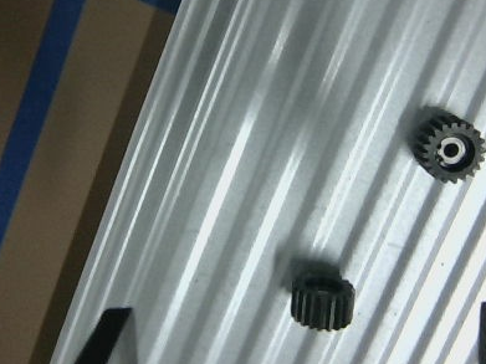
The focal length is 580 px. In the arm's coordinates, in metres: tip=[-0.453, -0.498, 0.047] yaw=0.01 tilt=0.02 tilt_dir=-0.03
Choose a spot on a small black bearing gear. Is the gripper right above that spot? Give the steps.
Small black bearing gear: pixel (448, 147)
Where the gripper would land: (291, 254)
Error right in the image ≈ 0.053 m
Error up in the image ≈ 0.039 m
Image right, in the arm's axes = (cos(yaw), sin(yaw)) = (cos(0.01), sin(0.01)) = (1.000, 0.010)
Image up, in the arm's axes = (-sin(yaw), cos(yaw)) = (-0.010, 1.000)
Move = error right × image right + error up × image up = 0.053 × (1.000, 0.010) + 0.039 × (-0.010, 1.000) = (0.053, 0.040) m
New position = tip + move = (-0.453, -0.498) + (0.053, 0.040) = (-0.400, -0.458) m
Distance to move = √(0.053² + 0.040²) = 0.066 m
Lined up (within 0.02 m)? 0.066 ≥ 0.02, so no
